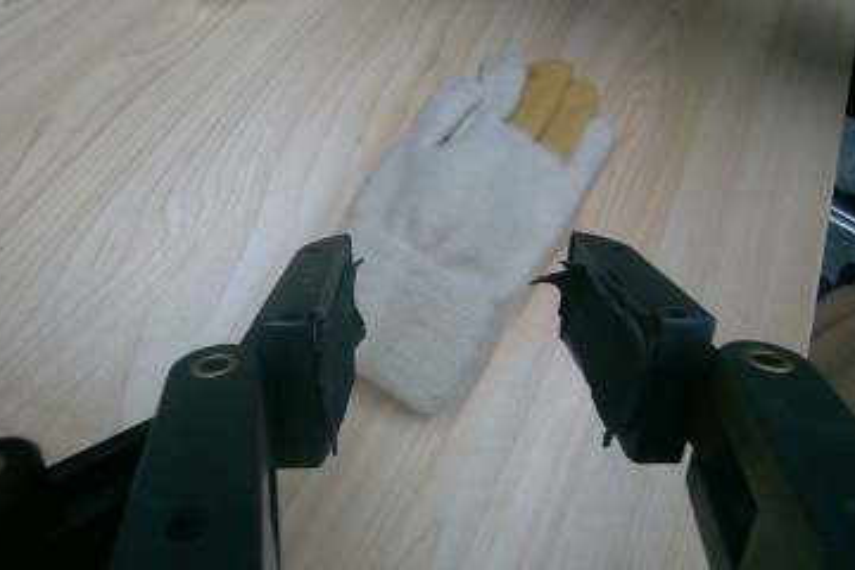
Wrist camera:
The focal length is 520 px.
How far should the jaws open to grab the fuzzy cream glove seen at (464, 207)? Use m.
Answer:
0.086 metres.
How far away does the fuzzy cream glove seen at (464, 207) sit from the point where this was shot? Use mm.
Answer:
235 millimetres.
